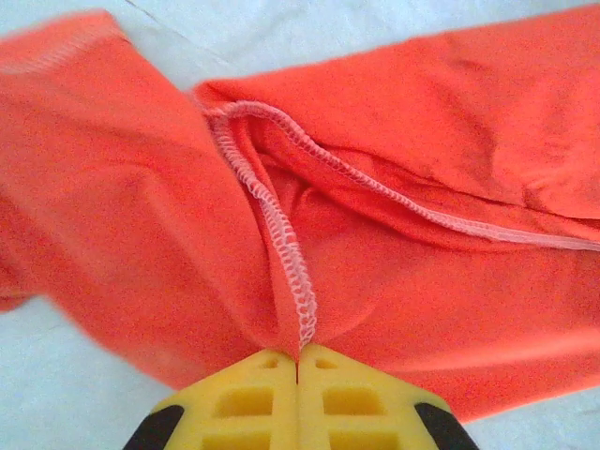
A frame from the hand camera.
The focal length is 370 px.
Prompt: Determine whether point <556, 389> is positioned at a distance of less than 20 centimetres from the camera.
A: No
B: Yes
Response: B

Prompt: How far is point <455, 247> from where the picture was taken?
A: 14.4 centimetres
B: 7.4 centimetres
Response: A

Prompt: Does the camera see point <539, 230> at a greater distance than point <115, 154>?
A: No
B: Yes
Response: B

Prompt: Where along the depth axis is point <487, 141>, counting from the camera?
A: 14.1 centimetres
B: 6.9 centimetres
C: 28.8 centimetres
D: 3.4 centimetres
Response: A

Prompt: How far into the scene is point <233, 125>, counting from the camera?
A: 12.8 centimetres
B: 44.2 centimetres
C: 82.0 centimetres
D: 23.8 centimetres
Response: A

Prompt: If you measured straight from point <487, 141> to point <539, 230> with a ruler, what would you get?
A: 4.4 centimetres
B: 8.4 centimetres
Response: A

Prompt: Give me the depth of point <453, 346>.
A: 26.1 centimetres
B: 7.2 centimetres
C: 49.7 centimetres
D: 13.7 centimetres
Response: D

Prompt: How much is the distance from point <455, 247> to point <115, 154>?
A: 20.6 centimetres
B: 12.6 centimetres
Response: B

